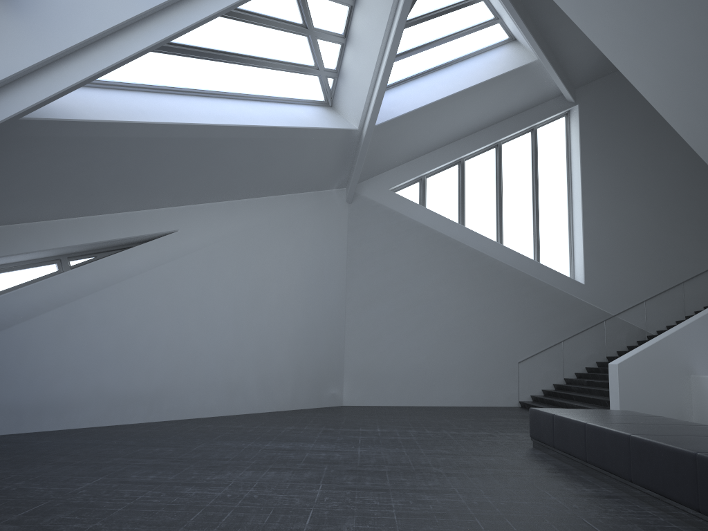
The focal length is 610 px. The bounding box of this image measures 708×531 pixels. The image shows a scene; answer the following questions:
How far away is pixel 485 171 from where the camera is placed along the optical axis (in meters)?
19.3

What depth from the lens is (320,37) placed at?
13.6 meters

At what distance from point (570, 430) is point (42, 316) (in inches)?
309

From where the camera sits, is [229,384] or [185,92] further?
[229,384]

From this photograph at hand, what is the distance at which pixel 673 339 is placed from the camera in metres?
11.8

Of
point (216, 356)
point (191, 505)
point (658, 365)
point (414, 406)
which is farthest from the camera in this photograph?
point (414, 406)

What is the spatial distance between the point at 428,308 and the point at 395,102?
5.75 metres

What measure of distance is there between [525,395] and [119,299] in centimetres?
1197

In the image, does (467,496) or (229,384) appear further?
(229,384)

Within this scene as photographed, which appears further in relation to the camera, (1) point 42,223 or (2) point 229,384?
(2) point 229,384

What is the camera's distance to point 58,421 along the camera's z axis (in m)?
9.66

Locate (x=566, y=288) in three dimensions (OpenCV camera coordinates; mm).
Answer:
(6492, 707, 18722)

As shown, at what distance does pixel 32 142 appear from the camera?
8840 millimetres

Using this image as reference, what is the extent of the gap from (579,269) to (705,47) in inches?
401

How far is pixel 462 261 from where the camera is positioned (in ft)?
58.9

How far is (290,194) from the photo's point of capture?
598 inches

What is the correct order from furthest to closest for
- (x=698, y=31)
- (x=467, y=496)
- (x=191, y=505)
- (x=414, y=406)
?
(x=414, y=406), (x=698, y=31), (x=467, y=496), (x=191, y=505)

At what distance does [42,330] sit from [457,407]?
1096 cm

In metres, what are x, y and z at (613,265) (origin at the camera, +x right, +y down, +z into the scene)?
(8.17, -0.01, 19.29)

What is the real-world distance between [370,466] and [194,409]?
19.7 feet

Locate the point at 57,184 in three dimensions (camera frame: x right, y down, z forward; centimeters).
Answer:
(-469, -128, 971)

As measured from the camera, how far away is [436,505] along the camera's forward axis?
5185mm

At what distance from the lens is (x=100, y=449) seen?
7.83m
